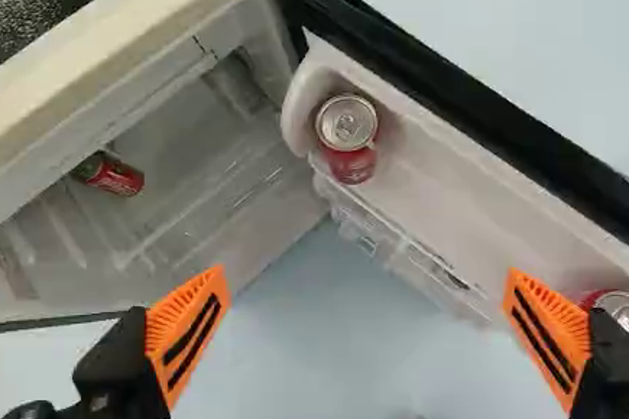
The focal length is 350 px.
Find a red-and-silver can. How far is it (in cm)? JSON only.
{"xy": [347, 117], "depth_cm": 30.2}
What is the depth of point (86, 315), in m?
0.476
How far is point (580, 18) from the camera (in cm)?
119.1
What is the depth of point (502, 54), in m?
1.159
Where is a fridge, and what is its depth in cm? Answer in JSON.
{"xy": [177, 107], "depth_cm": 67.4}
